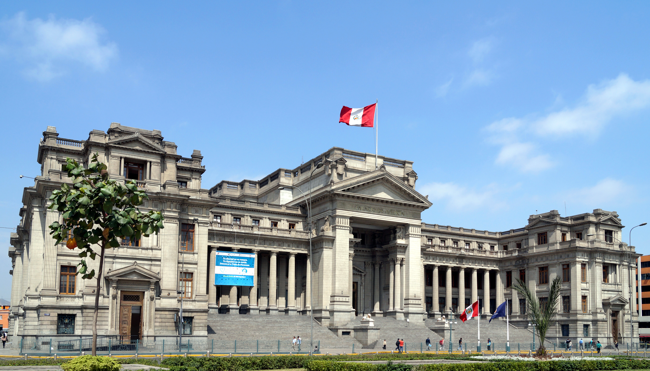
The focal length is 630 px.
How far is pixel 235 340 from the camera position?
54.1 m

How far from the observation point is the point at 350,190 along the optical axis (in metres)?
74.8

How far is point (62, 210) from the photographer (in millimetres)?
31938

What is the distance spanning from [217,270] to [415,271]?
25.7 meters

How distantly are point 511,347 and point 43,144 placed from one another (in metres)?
51.5

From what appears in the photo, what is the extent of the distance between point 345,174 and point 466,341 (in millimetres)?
24755

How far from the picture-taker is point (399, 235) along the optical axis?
79812 millimetres

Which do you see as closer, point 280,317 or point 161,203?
point 161,203

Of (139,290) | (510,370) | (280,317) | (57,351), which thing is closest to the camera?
(510,370)

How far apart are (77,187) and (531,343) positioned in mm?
50584

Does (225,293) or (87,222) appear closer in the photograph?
(87,222)

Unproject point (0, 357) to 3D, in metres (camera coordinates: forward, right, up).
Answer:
(39.94, -20.55, -10.91)

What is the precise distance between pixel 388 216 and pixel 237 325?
23730 mm

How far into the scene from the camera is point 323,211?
76625 millimetres

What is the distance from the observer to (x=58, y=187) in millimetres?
53750

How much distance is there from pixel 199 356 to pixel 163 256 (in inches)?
704

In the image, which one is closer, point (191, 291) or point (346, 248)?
point (191, 291)

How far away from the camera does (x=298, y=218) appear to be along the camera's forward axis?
3145 inches

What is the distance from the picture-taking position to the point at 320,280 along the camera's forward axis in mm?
74812

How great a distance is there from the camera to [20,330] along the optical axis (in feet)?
187

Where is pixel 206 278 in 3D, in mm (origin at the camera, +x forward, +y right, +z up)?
(63344, -11919, -9305)

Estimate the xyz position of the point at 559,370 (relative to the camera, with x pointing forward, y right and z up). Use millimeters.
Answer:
(38188, 14199, -11204)

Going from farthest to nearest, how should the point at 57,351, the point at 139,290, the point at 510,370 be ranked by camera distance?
the point at 139,290 → the point at 57,351 → the point at 510,370
